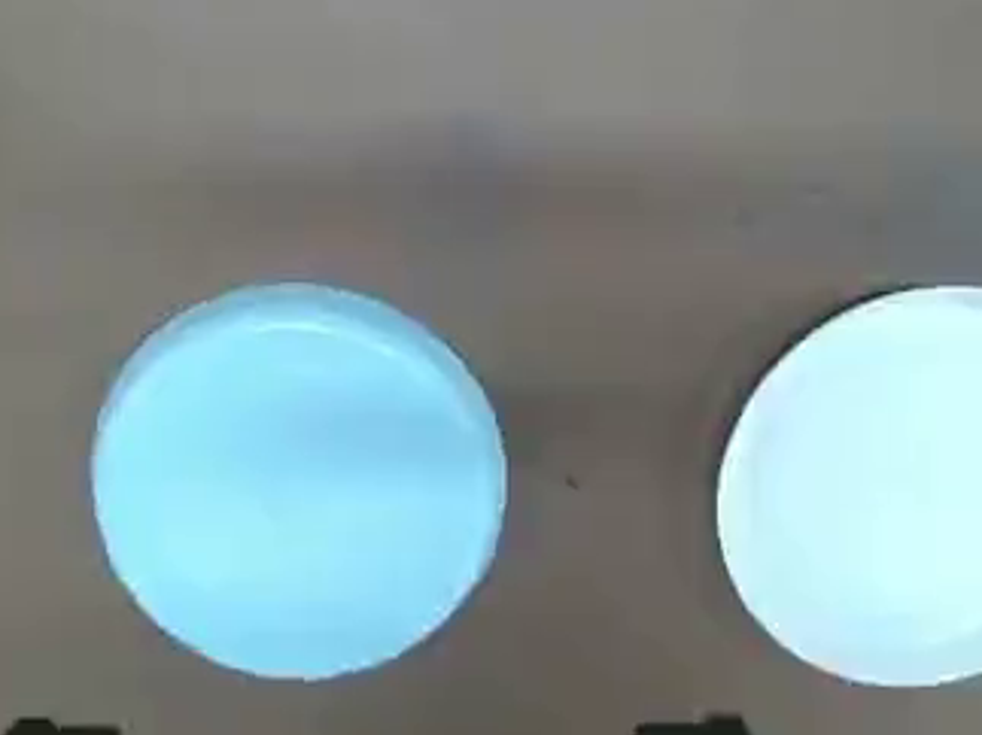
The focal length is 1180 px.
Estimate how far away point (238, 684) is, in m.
0.550
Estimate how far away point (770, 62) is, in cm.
47.9
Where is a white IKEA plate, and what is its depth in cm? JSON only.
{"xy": [934, 481], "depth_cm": 52.4}
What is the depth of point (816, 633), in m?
0.534
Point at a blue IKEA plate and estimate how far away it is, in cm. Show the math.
Pixel: (302, 481)
Endpoints: (92, 481), (506, 481)
Size in pixels = 506 - 92 = 414 px
Real size: about 17.7 cm
Distance from the camera = focal length * real size / size in pixels = 1180 * 17.7 / 414 = 50.4 cm
